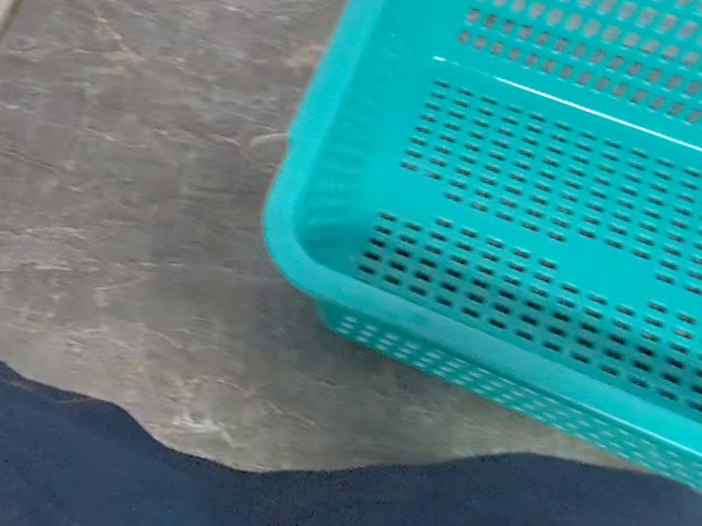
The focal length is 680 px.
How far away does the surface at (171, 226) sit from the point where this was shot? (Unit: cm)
about 40.9 cm
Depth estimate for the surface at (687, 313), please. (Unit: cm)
about 45.0 cm
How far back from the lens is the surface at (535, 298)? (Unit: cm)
about 43.5 cm
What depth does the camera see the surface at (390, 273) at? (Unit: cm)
about 42.4 cm
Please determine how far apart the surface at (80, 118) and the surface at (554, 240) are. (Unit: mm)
about 298 mm
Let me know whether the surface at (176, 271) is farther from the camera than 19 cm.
yes
